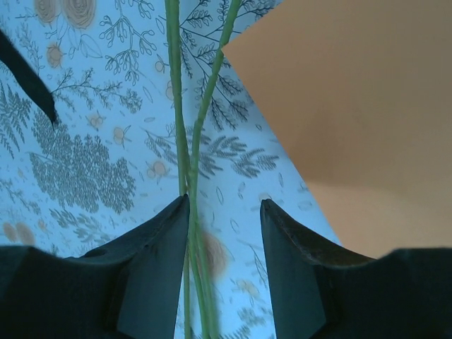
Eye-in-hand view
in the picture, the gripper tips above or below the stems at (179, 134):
Below
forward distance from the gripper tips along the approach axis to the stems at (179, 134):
0.07 m
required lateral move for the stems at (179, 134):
Left
